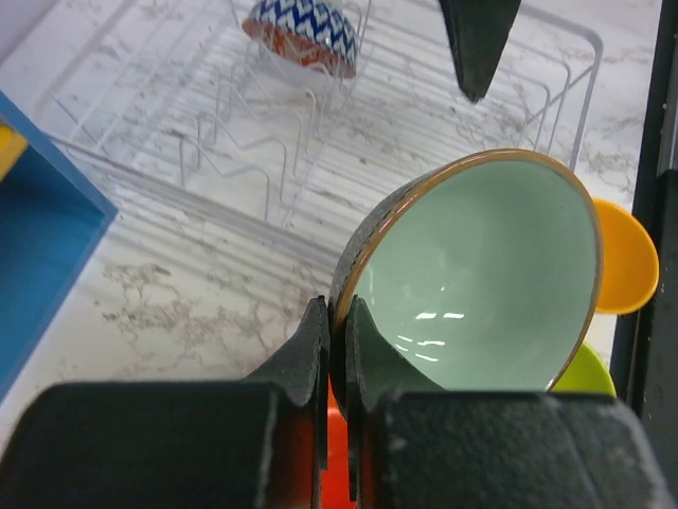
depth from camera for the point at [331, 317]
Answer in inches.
5.0 inches
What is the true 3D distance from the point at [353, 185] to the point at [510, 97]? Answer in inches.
9.1 inches
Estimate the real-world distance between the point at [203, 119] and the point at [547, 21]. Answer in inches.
18.2 inches
